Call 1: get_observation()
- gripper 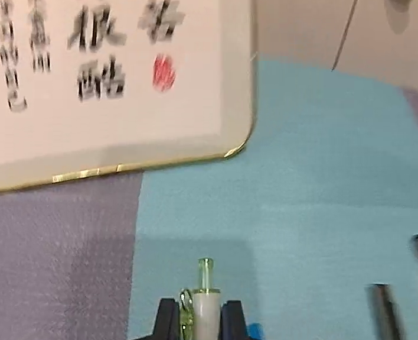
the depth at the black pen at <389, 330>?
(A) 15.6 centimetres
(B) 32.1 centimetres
A

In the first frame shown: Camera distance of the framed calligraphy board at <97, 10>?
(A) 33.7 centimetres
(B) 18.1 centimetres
B

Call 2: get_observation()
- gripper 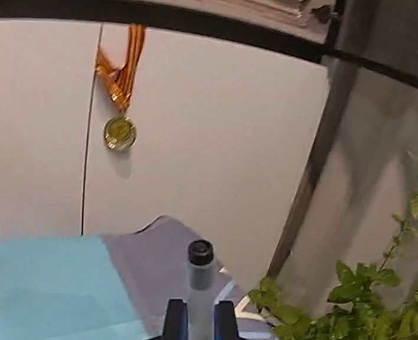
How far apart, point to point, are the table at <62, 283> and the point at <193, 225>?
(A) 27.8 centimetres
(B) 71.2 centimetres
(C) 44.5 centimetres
C

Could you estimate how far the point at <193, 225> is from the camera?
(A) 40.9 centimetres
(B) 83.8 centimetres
B

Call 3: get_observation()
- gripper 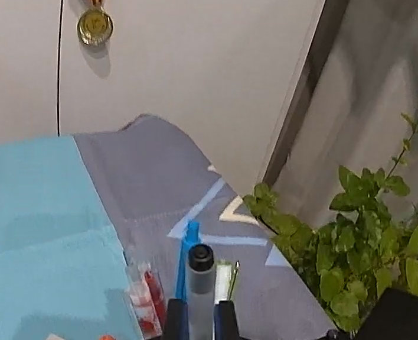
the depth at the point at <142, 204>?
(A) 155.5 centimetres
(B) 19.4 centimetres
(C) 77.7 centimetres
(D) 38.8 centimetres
D

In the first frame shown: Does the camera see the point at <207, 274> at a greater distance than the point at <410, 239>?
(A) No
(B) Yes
A

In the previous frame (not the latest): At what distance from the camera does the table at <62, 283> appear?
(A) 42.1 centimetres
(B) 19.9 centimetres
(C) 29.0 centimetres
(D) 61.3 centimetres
A

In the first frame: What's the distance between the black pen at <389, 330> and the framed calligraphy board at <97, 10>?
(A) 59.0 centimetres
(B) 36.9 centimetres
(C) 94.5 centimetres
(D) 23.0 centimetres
D

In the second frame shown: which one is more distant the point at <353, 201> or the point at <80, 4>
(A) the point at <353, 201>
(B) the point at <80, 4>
A

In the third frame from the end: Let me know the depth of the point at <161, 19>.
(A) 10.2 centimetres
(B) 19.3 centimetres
B

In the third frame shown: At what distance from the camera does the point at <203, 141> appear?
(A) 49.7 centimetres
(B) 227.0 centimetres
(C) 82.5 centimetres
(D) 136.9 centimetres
C

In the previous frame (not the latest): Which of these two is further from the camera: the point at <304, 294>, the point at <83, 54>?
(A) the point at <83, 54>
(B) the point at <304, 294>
B

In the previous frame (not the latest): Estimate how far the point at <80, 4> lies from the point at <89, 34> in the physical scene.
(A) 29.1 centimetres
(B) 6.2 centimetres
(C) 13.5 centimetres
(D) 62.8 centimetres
B

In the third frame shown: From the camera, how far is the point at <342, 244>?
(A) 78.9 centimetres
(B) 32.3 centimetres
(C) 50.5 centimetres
C

